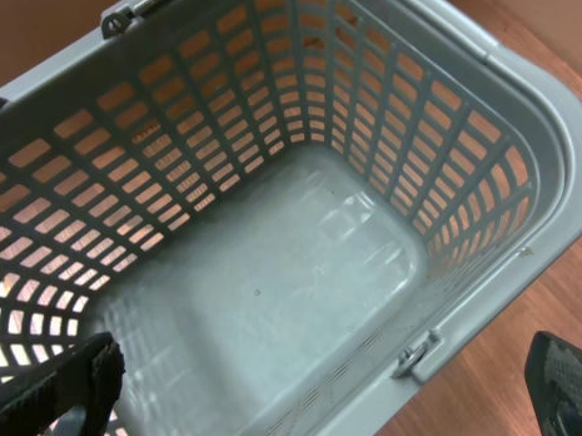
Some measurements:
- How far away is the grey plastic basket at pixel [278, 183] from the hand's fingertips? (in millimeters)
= 408
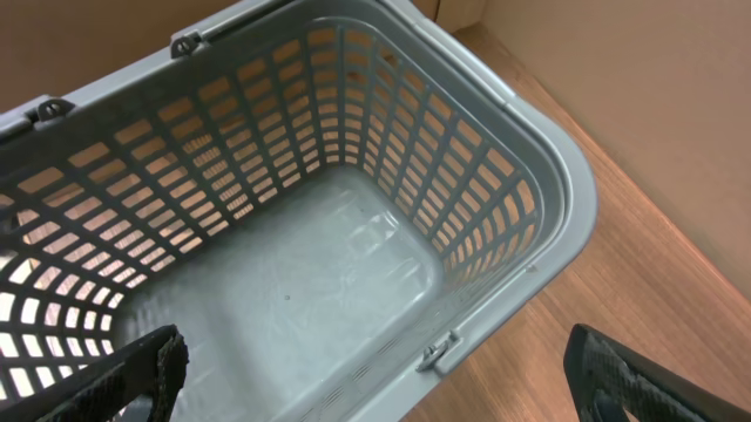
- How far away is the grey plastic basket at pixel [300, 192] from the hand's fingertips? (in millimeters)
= 428
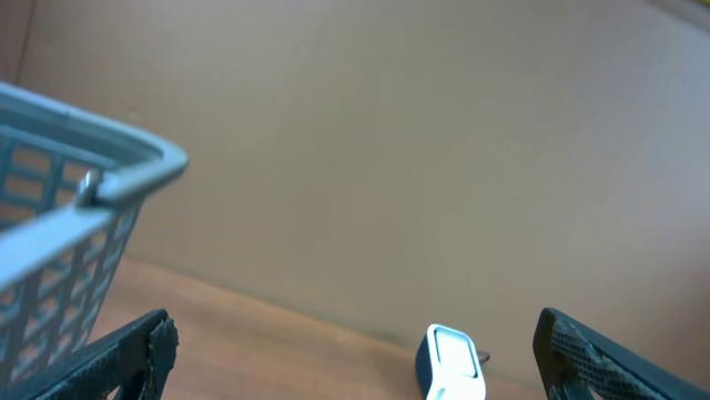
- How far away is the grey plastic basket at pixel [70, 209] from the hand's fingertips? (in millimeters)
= 126
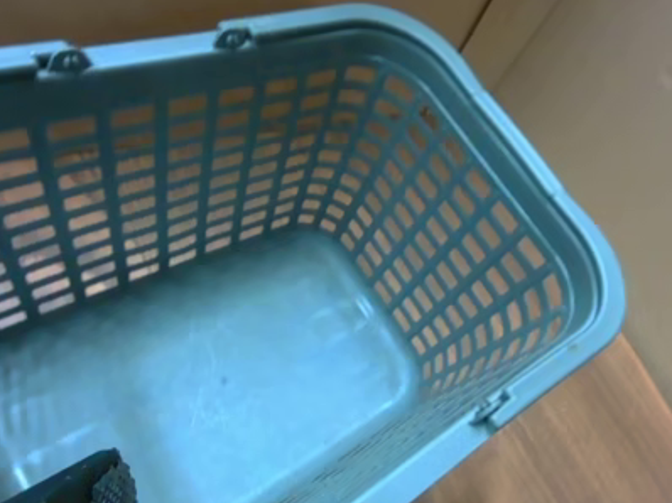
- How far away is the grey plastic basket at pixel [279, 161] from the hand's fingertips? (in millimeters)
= 422
